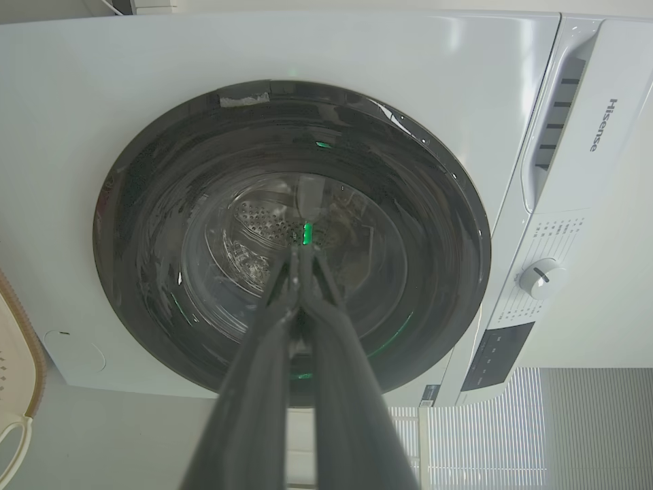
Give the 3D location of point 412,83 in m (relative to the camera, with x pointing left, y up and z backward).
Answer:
(-0.087, 0.165, -0.338)

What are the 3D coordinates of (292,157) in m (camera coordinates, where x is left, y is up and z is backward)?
(0.038, 0.099, -0.371)

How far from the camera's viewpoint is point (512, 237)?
1.489 ft

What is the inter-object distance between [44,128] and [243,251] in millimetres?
297

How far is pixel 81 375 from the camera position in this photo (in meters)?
0.60

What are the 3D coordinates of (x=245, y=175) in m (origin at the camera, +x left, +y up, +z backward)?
(0.097, 0.083, -0.393)

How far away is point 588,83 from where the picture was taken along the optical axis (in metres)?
0.35

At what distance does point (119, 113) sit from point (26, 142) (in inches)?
5.48

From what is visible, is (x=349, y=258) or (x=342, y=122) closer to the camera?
(x=342, y=122)

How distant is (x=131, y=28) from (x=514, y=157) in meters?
0.44

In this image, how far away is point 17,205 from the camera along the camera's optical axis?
0.42 metres

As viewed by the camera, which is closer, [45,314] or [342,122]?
[342,122]

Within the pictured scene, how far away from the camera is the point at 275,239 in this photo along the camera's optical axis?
504 mm

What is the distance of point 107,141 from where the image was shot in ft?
1.23

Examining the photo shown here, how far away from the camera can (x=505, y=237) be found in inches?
17.88

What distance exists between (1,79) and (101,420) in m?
0.74

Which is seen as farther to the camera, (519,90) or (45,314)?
(45,314)

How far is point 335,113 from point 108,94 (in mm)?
255

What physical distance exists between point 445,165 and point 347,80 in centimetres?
13.8

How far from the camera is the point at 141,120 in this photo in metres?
0.36

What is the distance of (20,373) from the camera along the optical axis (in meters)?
0.42
